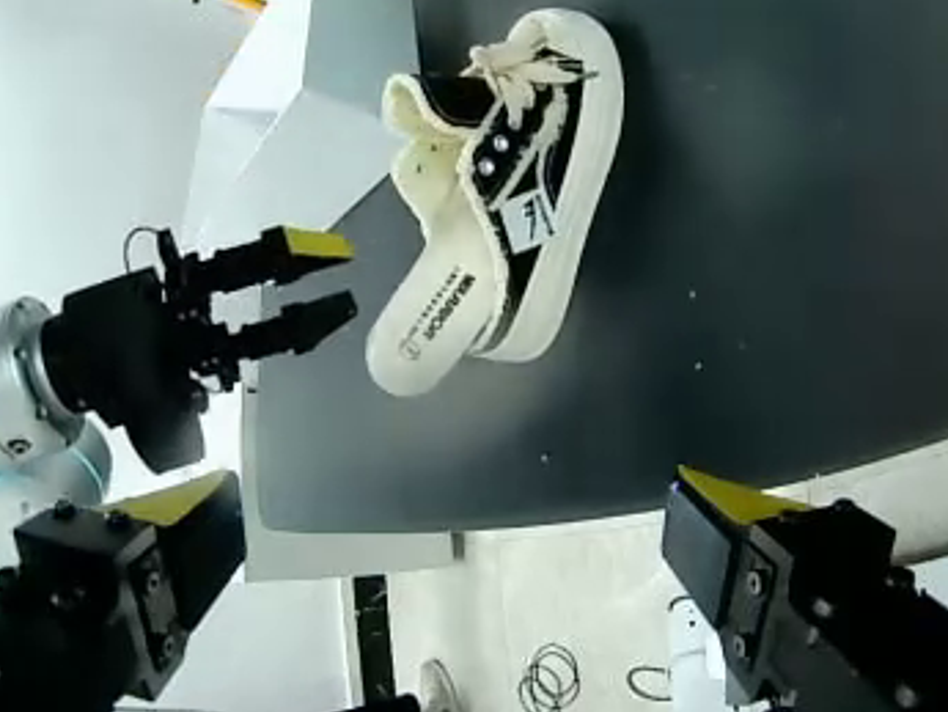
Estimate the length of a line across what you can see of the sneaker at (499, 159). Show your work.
Actual size ~ 20.9 cm
Endpoints: (488, 358), (506, 40)
Apparent size = sqrt((506 - 488)**2 + (358 - 40)**2) = 319 px
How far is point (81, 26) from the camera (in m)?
1.449
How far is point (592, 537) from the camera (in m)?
1.126
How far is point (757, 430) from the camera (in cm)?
26.5
